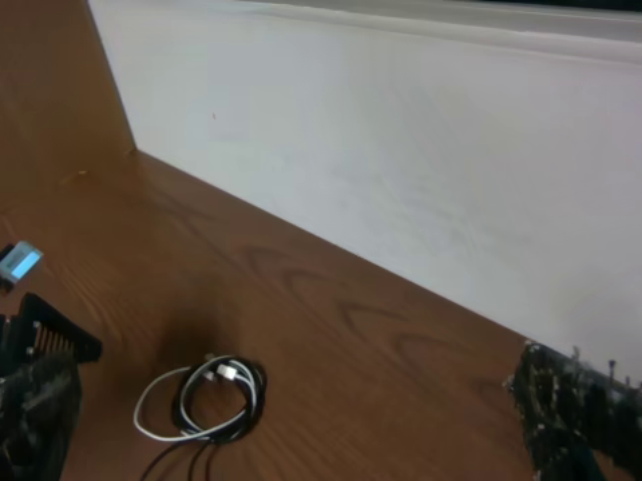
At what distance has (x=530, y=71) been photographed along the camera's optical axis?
1.395ft

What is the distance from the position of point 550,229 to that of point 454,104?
173 mm

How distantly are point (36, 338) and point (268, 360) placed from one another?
298mm

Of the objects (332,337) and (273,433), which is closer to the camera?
(273,433)

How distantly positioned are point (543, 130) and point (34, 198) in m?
0.97

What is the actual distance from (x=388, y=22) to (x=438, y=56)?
68 millimetres

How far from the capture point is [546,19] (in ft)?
1.37

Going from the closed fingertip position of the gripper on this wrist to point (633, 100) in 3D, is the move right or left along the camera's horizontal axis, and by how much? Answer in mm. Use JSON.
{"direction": "right", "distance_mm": 274}

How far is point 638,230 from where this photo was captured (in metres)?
0.44

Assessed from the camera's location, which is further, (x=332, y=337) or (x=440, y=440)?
(x=332, y=337)

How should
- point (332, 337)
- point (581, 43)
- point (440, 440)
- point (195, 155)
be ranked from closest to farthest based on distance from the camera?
point (581, 43), point (440, 440), point (332, 337), point (195, 155)

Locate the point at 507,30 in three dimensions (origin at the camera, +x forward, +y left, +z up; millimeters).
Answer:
(422, -176, 200)

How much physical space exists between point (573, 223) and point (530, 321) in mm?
159

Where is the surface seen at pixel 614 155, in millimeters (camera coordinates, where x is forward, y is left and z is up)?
(419, -270, 79)

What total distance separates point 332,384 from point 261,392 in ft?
0.29

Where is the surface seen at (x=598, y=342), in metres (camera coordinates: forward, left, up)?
(0.532, -0.325, -0.120)

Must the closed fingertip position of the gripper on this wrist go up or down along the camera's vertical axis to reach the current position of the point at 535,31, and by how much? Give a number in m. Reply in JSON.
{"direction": "up", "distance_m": 0.228}

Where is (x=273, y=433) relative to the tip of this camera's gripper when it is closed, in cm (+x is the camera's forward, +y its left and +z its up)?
(40.5, 4.8, -18.9)

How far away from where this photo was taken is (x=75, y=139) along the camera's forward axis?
0.93 m

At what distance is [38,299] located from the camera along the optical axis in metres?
0.34

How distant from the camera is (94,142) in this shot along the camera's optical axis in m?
0.97

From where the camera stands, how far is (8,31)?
76.2 cm

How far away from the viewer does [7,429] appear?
0.07m

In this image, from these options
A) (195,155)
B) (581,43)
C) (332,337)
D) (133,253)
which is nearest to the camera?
(581,43)

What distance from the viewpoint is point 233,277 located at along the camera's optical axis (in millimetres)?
700

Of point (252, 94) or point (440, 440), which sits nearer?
point (440, 440)

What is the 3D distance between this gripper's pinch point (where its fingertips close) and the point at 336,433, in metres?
0.45
